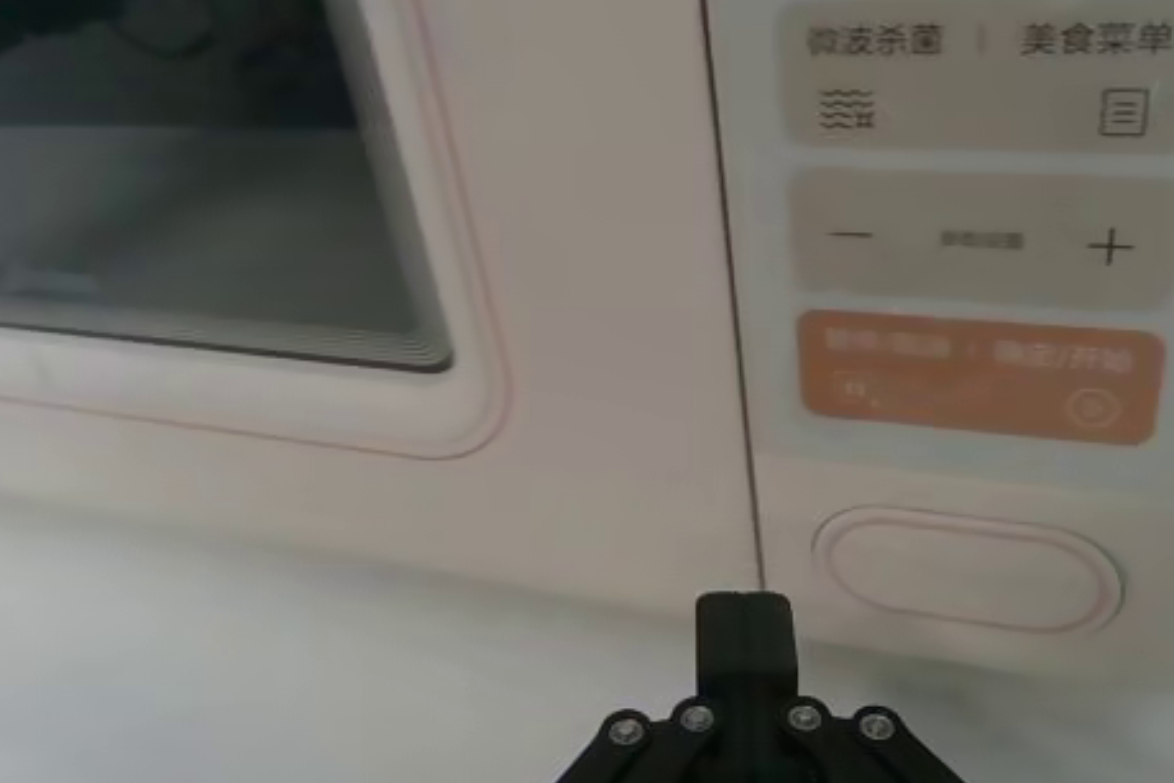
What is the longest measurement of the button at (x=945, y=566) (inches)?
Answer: Around 2.3 inches.
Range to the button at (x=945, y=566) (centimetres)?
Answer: Around 19.2 centimetres.
